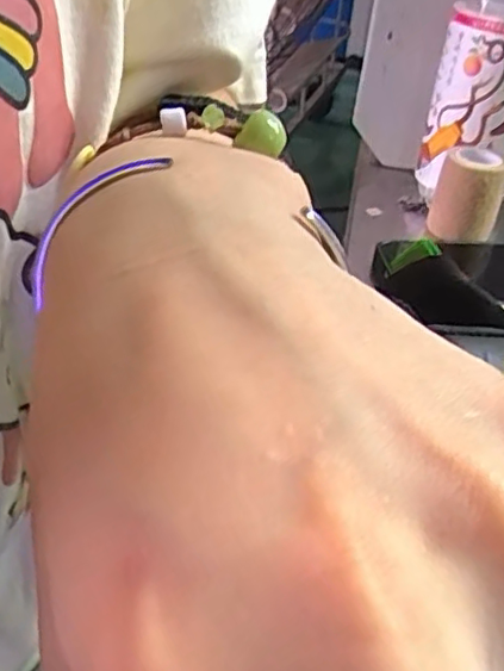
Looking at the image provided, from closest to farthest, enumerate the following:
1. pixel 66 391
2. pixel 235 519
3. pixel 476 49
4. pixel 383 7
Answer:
pixel 235 519
pixel 66 391
pixel 476 49
pixel 383 7

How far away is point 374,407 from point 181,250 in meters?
0.042

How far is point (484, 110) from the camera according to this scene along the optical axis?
452 millimetres

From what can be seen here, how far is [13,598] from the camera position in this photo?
0.254m

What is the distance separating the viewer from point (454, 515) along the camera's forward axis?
0.267 feet

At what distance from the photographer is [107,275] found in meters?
0.113

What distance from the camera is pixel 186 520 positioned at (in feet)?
0.263

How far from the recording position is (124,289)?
0.357ft

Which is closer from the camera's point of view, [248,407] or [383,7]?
[248,407]

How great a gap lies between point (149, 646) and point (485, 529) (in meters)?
0.041

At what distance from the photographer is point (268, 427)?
0.087 meters

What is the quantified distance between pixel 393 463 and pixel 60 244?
0.242 ft

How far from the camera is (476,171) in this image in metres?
0.439

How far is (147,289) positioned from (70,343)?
15mm

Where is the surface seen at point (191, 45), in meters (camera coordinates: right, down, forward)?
(-0.017, -0.082, 0.203)

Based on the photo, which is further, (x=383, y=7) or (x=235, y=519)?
(x=383, y=7)

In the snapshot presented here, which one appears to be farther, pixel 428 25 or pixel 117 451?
pixel 428 25

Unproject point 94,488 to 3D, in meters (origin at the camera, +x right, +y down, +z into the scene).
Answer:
(-0.021, 0.021, 0.092)

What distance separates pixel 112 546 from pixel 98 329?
3.5 centimetres

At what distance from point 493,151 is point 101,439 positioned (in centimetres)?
42.0

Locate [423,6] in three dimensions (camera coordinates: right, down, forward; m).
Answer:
(0.113, -0.217, 0.479)

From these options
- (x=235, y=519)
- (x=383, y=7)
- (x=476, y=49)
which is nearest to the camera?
(x=235, y=519)

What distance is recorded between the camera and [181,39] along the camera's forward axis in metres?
0.202
